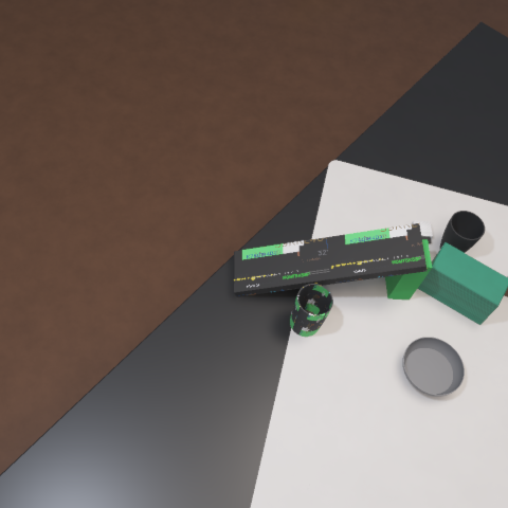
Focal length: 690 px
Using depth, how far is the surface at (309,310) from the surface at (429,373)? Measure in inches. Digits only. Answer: 6.9
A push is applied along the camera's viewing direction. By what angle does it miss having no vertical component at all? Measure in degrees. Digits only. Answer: 57
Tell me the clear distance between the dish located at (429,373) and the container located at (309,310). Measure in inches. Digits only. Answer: 4.4
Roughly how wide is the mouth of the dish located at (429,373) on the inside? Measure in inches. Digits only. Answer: 3.1
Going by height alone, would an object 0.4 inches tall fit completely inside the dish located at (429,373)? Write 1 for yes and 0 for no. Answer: 1
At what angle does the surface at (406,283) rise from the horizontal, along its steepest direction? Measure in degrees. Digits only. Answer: 90
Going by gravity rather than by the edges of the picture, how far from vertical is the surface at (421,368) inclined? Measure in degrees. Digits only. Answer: 90
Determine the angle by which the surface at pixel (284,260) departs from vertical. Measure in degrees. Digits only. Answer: 67
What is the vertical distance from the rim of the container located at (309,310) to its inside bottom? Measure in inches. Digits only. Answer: 2.6
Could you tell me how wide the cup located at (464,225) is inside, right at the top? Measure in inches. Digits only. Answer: 1.8
